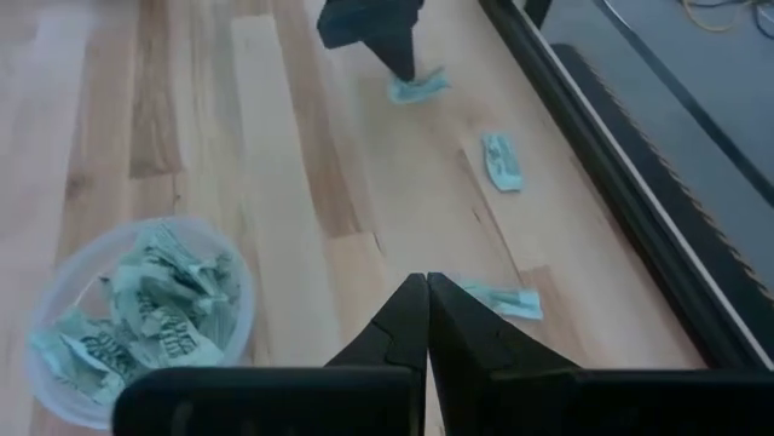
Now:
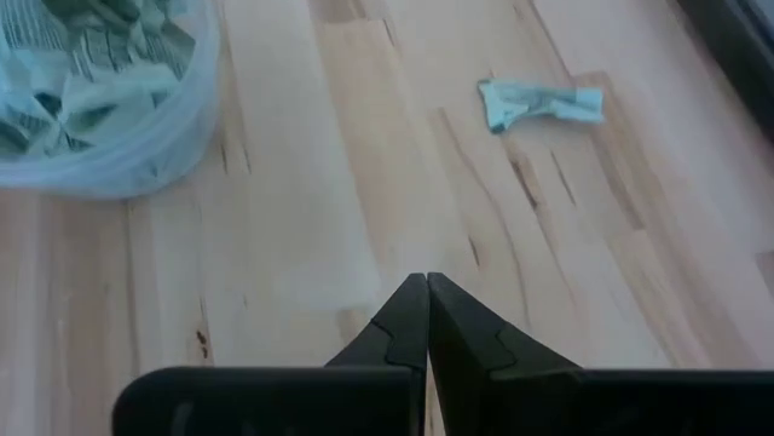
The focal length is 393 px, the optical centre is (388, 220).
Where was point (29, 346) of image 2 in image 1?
out of view
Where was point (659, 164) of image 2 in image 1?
[590, 348]
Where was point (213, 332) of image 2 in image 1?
out of view
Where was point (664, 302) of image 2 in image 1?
out of view
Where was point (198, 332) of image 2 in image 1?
out of view
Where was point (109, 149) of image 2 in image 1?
hidden
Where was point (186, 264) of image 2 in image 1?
out of view
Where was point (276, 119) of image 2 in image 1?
[292, 323]
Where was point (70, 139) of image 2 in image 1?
hidden
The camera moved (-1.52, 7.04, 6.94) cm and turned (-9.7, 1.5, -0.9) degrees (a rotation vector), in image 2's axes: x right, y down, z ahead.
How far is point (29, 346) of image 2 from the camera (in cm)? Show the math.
Same point in image 1: out of view, so can't triangulate
Depth by eye ≈ 14.5 cm
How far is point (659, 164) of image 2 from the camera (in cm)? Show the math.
Same point in image 1: (590, 348)
Lens distortion: small
Without the rotation = (590, 348) rotated by (9.7, -1.5, 0.9) degrees = (568, 279)
Shift in y = 279 - 164 = 115 px
Pixels from centre = 279 - 220 = 59 px
Depth = (focal length × move down - pixels from centre × move ahead) / shift = (393 × 7.04 - 59 × 6.94) / 115 = (2766.72 - 409.46) / 115 = 2357.26 / 115 = 20.5 cm
